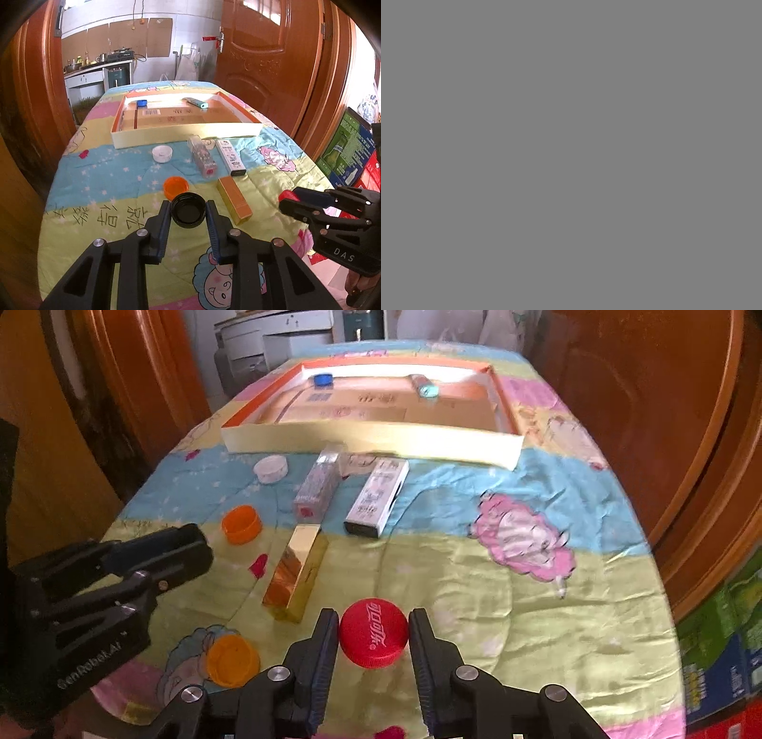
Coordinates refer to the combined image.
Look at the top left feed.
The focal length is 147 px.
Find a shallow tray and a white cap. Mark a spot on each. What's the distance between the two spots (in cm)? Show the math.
Shallow tray: pixel (185, 136), depth: about 25.3 cm
White cap: pixel (162, 153), depth: about 21.5 cm
Gap across the image: about 4.9 cm
Depth gap = 25.3 - 21.5 = 3.8 cm
Total distance = sqrt(gap across the image^2 + depth gap^2) = sqrt(4.9^2 + 3.8^2) = 6.2 cm
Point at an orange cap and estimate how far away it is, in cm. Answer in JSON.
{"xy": [176, 187], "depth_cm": 17.7}
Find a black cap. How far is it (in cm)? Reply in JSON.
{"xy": [188, 209], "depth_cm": 11.6}
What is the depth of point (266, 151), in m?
0.262
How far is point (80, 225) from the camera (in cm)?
12.6
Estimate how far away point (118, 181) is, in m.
0.182
